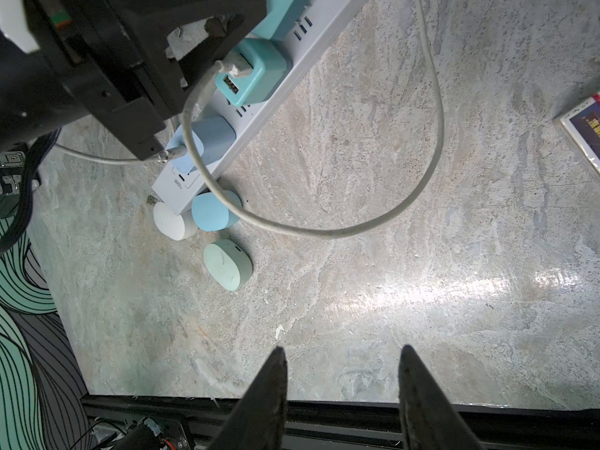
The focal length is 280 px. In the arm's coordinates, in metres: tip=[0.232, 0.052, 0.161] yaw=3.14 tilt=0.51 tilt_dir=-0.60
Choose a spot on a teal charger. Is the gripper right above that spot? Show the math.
Teal charger: at (249, 90)
Going straight down, the gripper lands at: (418, 230)
Offset right in the image ≈ -0.126 m
Offset up in the image ≈ 0.107 m
Image right, in the arm's axes = (cos(yaw), sin(yaw)) = (cos(3.14), sin(3.14)) = (-1.000, 0.002)
Image up, in the arm's axes = (-sin(yaw), cos(yaw)) = (-0.002, -1.000)
Move = offset right × image right + offset up × image up = -0.126 × (-1.000, 0.002) + 0.107 × (-0.002, -1.000) = (0.126, -0.107) m
Goal = tip + move = (0.232, 0.052) + (0.126, -0.107) = (0.358, -0.055) m
Distance to move = √(0.126² + (-0.107)²) = 0.165 m
Lined up (within 0.02 m)? 0.165 ≥ 0.02, so no
